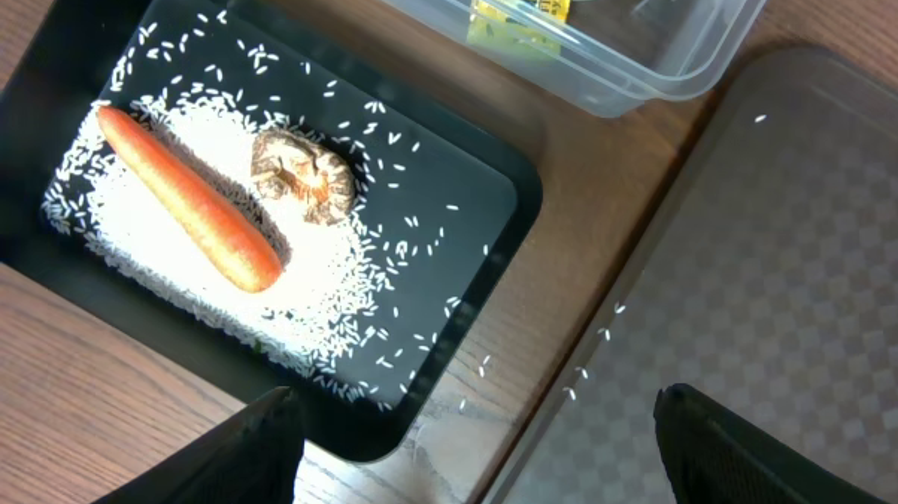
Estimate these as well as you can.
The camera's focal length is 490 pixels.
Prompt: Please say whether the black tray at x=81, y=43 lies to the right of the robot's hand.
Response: Nope.

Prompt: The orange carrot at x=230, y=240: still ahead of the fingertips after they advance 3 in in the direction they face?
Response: Yep.

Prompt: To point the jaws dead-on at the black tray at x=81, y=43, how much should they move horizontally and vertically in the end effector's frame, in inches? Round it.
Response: Move the gripper 9 in left and 2 in up.

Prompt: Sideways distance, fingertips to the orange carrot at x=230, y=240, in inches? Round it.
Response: Just about 5 in left.

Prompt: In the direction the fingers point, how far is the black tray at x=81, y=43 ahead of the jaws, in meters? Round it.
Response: Estimated 0.22 m.

